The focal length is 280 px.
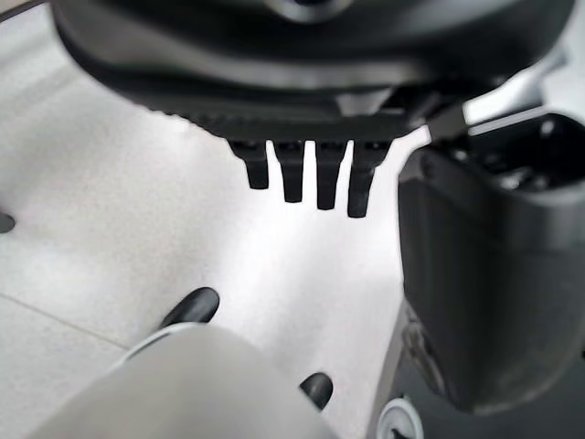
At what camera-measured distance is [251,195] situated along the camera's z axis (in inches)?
23.36

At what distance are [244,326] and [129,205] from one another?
0.311 metres

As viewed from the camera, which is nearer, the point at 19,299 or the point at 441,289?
the point at 441,289

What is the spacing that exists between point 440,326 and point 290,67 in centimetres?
6.9

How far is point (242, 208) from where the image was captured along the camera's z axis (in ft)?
1.909

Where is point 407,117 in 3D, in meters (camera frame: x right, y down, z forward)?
(0.023, -0.025, 0.064)

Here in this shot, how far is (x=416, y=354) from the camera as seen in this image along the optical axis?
8.8 centimetres

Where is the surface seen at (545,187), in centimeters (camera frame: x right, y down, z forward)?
(4.1, -0.7, 4.9)

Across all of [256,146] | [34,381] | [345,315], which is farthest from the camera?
[345,315]

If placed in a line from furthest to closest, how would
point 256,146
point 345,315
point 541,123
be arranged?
point 345,315 > point 256,146 > point 541,123

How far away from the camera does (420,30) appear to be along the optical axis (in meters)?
0.044

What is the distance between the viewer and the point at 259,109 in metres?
0.062

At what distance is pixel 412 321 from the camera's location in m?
0.085

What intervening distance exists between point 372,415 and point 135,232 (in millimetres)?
605

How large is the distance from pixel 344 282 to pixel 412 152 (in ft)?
1.937

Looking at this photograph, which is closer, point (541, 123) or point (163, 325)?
point (541, 123)

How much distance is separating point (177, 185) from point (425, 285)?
0.560 metres

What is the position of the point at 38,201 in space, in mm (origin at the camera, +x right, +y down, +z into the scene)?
(-450, -43, 467)

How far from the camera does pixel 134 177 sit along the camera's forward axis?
522 mm

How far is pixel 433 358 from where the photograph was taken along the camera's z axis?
7.9cm

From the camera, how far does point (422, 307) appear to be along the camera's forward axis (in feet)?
0.249

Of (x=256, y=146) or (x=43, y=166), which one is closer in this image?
(x=256, y=146)

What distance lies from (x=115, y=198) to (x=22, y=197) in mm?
134
